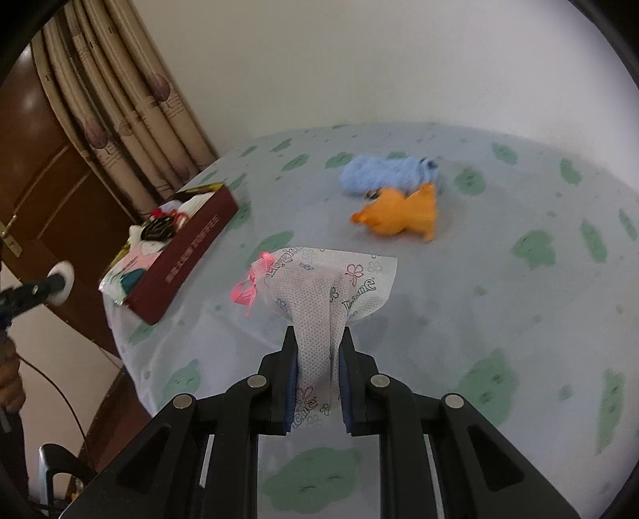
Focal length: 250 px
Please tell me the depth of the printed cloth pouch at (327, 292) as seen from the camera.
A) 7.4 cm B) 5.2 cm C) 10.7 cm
C
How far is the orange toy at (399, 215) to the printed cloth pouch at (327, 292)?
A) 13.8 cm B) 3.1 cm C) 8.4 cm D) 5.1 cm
A
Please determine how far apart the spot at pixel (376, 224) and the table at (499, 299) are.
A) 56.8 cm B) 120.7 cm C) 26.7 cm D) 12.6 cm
D
